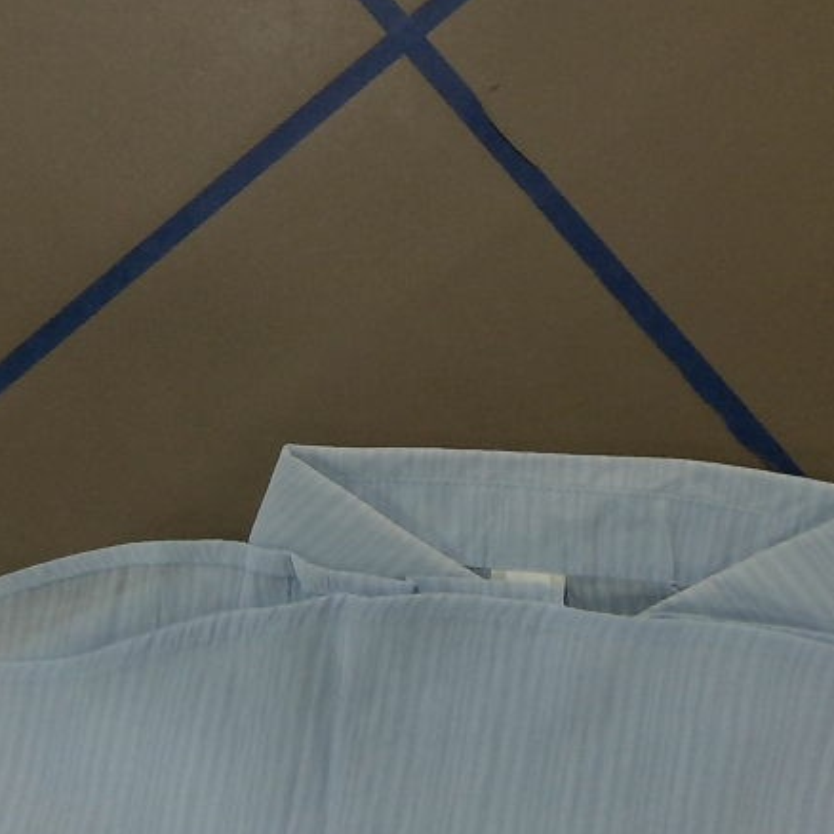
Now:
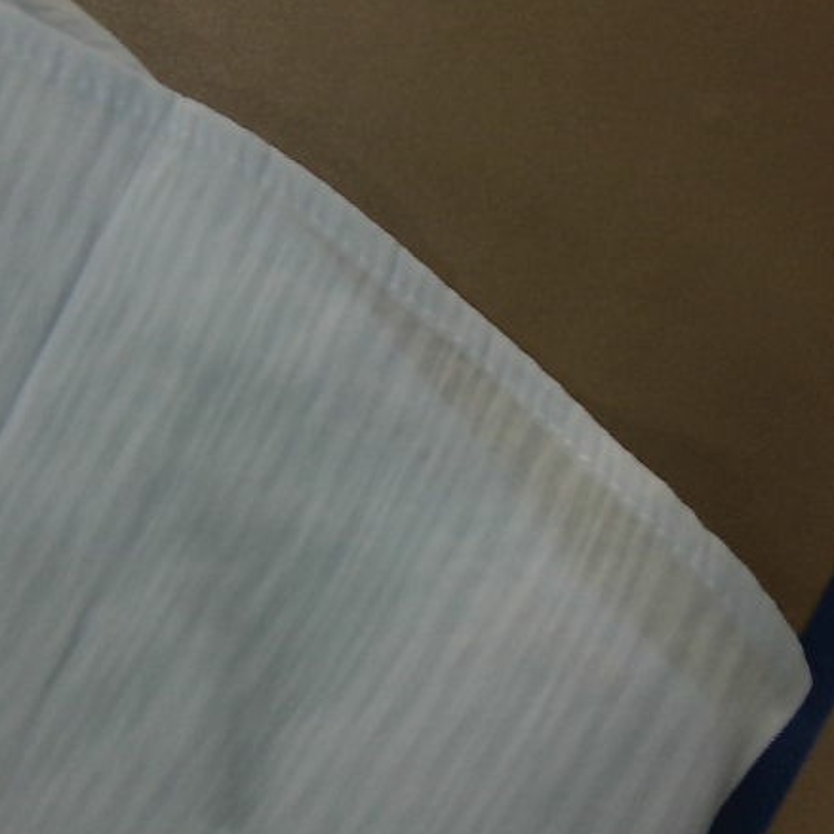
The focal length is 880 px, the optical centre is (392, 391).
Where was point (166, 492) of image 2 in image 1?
out of view
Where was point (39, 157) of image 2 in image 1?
out of view
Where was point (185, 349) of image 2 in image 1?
out of view
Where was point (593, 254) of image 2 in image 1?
out of view
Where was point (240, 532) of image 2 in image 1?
out of view
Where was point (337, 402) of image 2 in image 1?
out of view
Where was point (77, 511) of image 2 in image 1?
out of view
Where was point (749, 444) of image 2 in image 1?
out of view
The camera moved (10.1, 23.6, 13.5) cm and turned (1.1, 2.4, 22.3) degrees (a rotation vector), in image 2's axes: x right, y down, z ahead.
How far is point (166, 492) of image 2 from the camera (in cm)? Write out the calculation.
Match in image 1: out of view, so can't triangulate
Depth ≈ 16.1 cm
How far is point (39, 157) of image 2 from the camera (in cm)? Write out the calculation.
Match in image 1: out of view, so can't triangulate
Depth ≈ 16.9 cm
